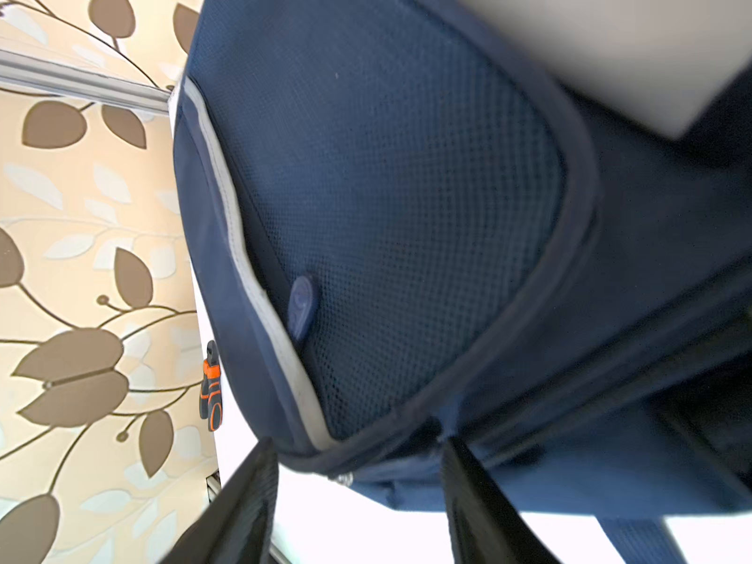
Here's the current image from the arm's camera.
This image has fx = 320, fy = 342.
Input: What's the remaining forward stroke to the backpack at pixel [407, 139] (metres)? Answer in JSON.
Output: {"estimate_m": 0.025}
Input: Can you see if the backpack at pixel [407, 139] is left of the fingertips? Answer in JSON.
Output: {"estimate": false}
